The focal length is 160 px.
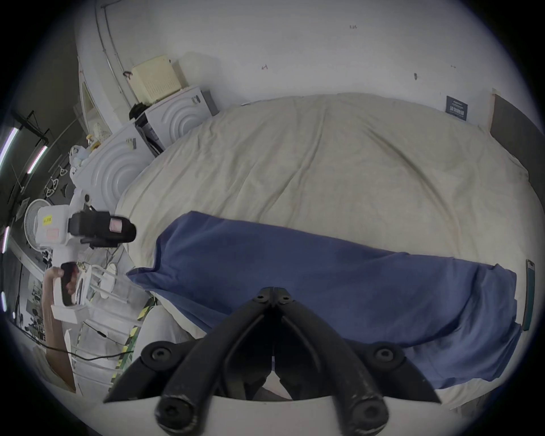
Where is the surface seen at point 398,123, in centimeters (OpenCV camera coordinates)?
(39.6, -30.0, 34.7)

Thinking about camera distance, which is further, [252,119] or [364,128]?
[252,119]

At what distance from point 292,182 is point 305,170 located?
4.2 cm

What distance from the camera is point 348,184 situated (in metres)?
0.25

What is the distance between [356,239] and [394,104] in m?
0.77

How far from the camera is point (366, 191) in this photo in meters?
0.23

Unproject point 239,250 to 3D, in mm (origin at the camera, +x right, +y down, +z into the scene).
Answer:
(-45, 44, 216)

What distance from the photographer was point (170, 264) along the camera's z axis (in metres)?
0.23

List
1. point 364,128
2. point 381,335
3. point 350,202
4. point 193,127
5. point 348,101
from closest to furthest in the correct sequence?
point 381,335 < point 350,202 < point 364,128 < point 348,101 < point 193,127

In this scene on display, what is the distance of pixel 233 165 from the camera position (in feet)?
1.25

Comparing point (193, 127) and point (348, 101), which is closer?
point (348, 101)

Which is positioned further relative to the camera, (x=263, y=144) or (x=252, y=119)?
(x=252, y=119)

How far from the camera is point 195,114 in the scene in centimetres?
106.8

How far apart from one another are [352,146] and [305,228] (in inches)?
9.38

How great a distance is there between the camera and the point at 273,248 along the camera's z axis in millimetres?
206

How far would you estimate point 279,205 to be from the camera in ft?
0.84

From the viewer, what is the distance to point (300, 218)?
234mm

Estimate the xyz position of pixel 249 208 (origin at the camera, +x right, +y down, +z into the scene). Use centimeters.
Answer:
(-3.9, -1.6, 27.0)

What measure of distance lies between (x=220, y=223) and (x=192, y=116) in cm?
129.5

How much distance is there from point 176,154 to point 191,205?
20.35 inches

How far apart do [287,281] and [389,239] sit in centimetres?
14.5

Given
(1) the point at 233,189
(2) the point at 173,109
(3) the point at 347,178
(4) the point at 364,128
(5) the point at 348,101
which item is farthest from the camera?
(2) the point at 173,109

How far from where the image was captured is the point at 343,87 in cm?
71.3
